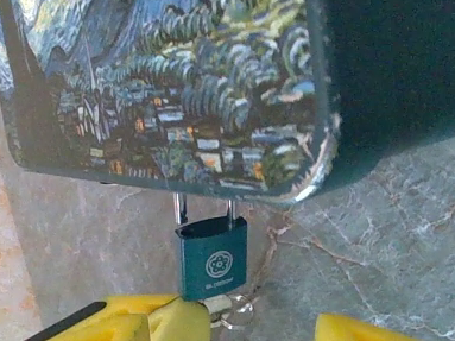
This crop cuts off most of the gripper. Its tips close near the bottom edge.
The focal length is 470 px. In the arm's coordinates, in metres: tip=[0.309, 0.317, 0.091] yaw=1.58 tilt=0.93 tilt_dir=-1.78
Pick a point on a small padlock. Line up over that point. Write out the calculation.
Small padlock: at (215, 242)
Going straight down, the gripper lands at: (430, 240)
Gap right in the image ≈ -0.049 m
Gap up in the image ≈ -0.008 m
Image right, in the arm's axes = (cos(yaw), sin(yaw)) = (cos(1.58), sin(1.58)) = (-0.009, 1.000)
Image up, in the arm's axes = (-sin(yaw), cos(yaw)) = (-1.000, -0.009)
Move = gap right × image right + gap up × image up = -0.049 × (-0.009, 1.000) + (-0.008) × (-1.000, -0.009) = (0.008, -0.049) m
Goal = tip + move = (0.309, 0.317) + (0.008, -0.049) = (0.317, 0.268) m
Length of the move = √(0.008² + (-0.049)²) = 0.050 m
Already lined up (within 0.02 m)? 0.050 ≥ 0.02, so no
